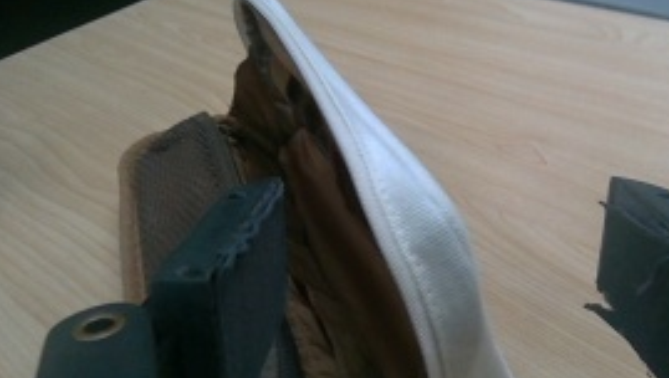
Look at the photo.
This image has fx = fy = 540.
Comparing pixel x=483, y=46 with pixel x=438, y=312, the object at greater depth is pixel x=483, y=46.
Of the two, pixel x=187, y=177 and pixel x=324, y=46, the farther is pixel x=324, y=46.
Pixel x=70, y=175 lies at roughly 36.7 centimetres from the camera.
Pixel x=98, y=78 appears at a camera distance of 47.1 centimetres.
